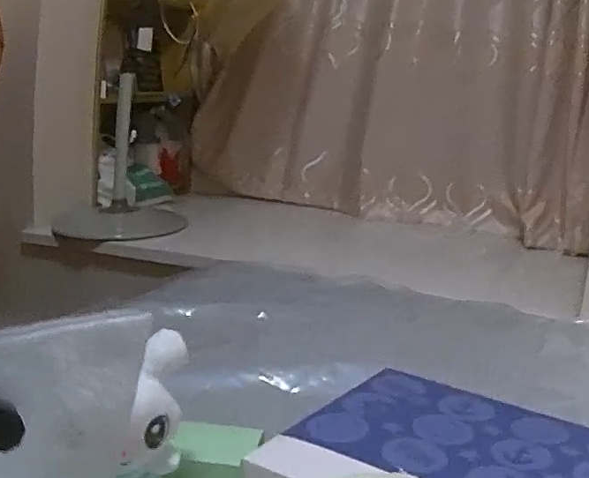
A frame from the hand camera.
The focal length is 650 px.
Q: Which is the more distant of the point at x=245, y=205 and the point at x=432, y=317?
A: The point at x=245, y=205.
Q: Compared with the point at x=390, y=325, is the point at x=283, y=249 closer to the camera? True or false?
A: False.
Q: Is the point at x=182, y=173 or is the point at x=45, y=52 the farther one from the camera?
A: The point at x=182, y=173.
Q: Please report the distance between the lens and the point at x=62, y=18.
A: 1.73 m.
